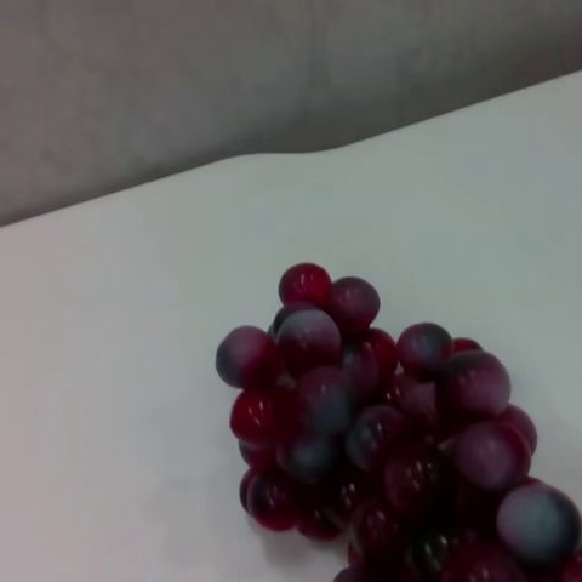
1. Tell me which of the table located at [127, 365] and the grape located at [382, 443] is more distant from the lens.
The table.
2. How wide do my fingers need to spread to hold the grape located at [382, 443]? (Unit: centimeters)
1.2 cm.
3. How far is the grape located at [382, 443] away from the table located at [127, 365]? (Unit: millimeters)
136 mm.
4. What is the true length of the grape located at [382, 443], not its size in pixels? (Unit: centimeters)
1.8 cm.
